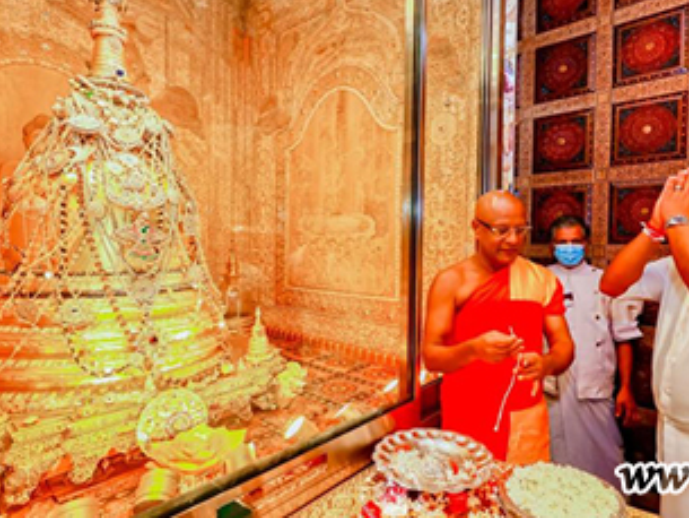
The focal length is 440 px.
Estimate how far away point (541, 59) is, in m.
2.885
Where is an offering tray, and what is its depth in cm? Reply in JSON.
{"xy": [434, 460], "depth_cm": 121.9}
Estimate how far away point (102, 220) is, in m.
1.054
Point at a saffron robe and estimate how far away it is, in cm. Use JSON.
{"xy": [493, 381], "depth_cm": 143.9}
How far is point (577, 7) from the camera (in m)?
2.724
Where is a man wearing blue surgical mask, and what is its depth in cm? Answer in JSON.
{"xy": [590, 363], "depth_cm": 234.6}
